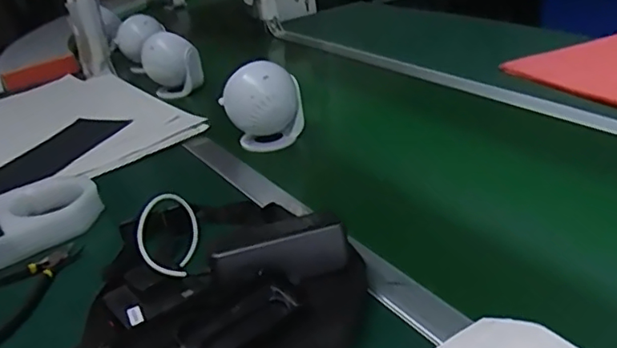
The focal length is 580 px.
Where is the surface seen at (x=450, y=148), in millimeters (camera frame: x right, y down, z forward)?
(379, -67, 1547)

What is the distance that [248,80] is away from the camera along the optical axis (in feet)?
2.725

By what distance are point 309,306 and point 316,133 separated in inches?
51.69

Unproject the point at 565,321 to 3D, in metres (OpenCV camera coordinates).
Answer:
(0.595, 0.341, 1.347)

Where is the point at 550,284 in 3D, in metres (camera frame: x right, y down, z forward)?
(0.569, 0.259, 1.364)

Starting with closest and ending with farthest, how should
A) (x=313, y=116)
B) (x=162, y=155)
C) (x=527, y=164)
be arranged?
(x=162, y=155), (x=527, y=164), (x=313, y=116)

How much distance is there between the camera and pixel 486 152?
57.44 inches

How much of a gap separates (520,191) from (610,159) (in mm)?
211

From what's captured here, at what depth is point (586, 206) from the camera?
51.46 inches

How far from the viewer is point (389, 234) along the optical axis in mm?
1728

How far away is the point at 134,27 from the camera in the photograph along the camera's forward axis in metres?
1.360

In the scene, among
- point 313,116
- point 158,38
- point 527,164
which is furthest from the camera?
point 313,116

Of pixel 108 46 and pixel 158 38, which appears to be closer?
pixel 158 38

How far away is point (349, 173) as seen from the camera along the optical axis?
185.8cm

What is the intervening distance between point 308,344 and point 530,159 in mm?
1054

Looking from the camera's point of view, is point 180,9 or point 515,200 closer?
point 515,200

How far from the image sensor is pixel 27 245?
676mm

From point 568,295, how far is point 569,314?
0.143 ft

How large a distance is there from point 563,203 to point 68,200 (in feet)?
3.525

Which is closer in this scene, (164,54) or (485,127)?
(164,54)

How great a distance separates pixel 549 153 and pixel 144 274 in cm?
107.0

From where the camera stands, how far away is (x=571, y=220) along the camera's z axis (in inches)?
52.29

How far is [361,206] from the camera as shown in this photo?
1.865 metres
